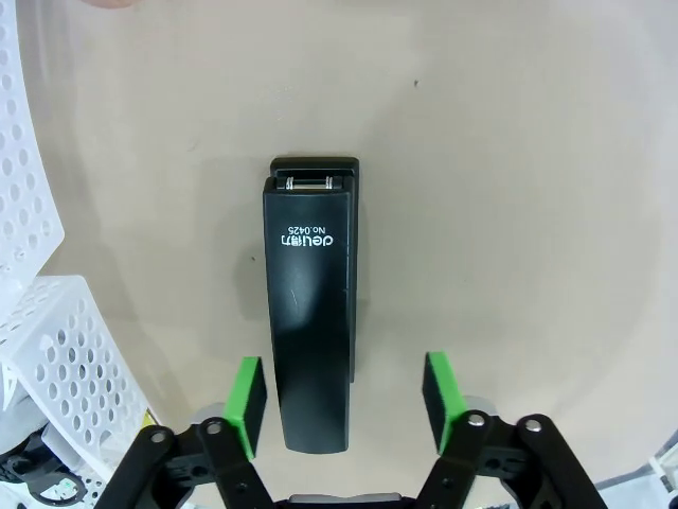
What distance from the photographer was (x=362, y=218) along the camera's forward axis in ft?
0.505

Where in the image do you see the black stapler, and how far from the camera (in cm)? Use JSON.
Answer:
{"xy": [310, 318], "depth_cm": 12.8}

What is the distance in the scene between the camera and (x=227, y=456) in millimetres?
88

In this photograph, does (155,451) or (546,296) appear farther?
(546,296)

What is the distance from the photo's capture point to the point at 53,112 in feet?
0.417

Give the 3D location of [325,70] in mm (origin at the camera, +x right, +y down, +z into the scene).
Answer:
(-5, -66, 123)

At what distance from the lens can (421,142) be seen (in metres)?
0.136

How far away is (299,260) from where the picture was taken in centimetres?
12.1

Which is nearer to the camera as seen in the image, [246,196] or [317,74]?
[317,74]

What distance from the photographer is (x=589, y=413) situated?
0.232 metres

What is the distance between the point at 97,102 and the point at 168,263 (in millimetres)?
80

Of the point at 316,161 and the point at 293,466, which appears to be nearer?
the point at 316,161

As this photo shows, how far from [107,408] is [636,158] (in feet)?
0.947

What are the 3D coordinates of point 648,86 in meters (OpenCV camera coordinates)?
(0.132, -0.075, 0.113)

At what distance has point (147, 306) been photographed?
183mm

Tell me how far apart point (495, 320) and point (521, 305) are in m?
0.015

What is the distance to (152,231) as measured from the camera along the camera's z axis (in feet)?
0.522

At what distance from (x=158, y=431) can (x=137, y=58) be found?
13.0 centimetres
